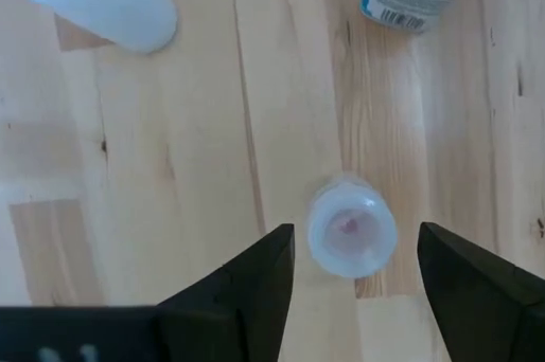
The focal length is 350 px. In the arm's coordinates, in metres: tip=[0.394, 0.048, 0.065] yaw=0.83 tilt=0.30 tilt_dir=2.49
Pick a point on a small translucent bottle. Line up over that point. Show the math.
Small translucent bottle: at (350, 225)
Going straight down, the gripper lands at: (355, 230)
Offset right in the image ≈ -0.001 m
Offset up in the image ≈ 0.001 m
Image right, in the arm's axes = (cos(yaw), sin(yaw)) = (cos(0.83), sin(0.83)) = (0.675, 0.738)
Image up, in the arm's axes = (-sin(yaw), cos(yaw)) = (-0.738, 0.675)
Move = offset right · image right + offset up · image up = -0.001 · (0.675, 0.738) + 0.001 · (-0.738, 0.675) = (-0.001, 0.000) m
Goal = tip + move = (0.394, 0.048) + (-0.001, 0.000) = (0.393, 0.048) m
Distance to move = √((-0.001)² + 0.000²) = 0.001 m
Lined up already (within 0.02 m)? 0.001 < 0.02, so yes
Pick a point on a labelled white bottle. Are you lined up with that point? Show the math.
Labelled white bottle: at (411, 3)
Going straight down, the gripper lands at: (355, 230)
Offset right in the image ≈ 0.023 m
Offset up in the image ≈ 0.086 m
Image right, in the arm's axes = (cos(yaw), sin(yaw)) = (cos(0.83), sin(0.83)) = (0.675, 0.738)
Image up, in the arm's axes = (-sin(yaw), cos(yaw)) = (-0.738, 0.675)
Move = offset right · image right + offset up · image up = 0.023 · (0.675, 0.738) + 0.086 · (-0.738, 0.675) = (-0.048, 0.075) m
Goal = tip + move = (0.394, 0.048) + (-0.048, 0.075) = (0.346, 0.123) m
Distance to move = √((-0.048)² + 0.075²) = 0.089 m
Lined up (within 0.02 m)? 0.089 ≥ 0.02, so no
